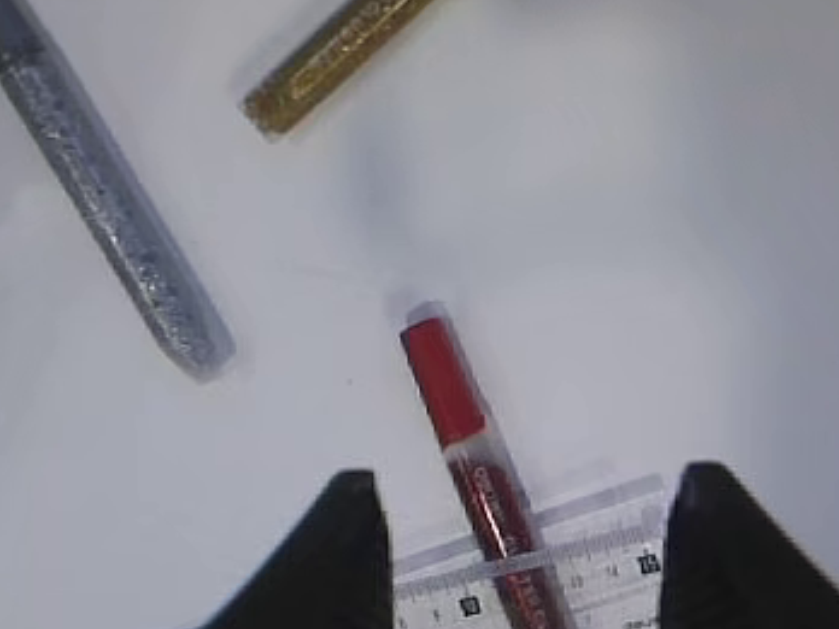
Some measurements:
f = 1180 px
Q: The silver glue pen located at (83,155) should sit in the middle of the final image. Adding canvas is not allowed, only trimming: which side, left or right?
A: right
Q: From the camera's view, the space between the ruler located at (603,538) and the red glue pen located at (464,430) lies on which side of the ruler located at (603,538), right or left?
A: left
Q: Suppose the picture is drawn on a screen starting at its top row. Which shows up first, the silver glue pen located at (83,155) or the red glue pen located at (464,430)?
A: the silver glue pen
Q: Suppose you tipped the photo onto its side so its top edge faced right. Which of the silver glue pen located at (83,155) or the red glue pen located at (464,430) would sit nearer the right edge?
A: the silver glue pen
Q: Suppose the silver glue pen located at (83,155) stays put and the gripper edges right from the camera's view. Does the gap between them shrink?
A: no
